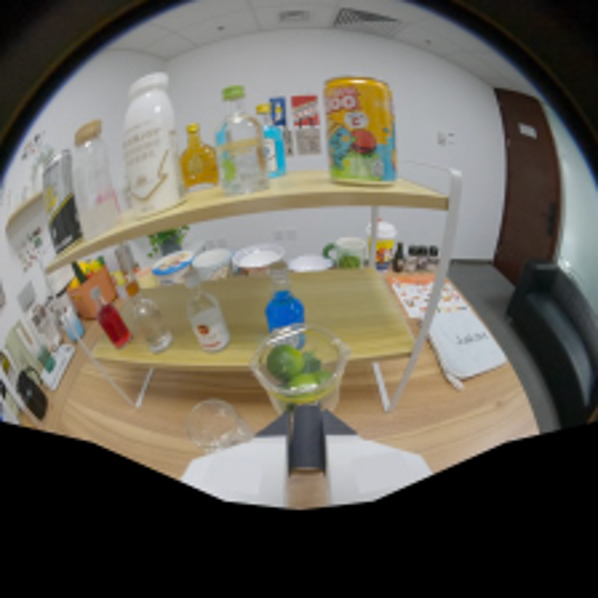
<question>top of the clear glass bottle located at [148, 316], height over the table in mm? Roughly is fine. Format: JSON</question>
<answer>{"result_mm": 236}</answer>
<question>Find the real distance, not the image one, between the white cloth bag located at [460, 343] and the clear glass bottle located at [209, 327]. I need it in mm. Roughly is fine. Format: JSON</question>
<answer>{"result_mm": 474}</answer>
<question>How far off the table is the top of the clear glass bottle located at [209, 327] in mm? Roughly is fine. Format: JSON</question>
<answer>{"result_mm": 235}</answer>
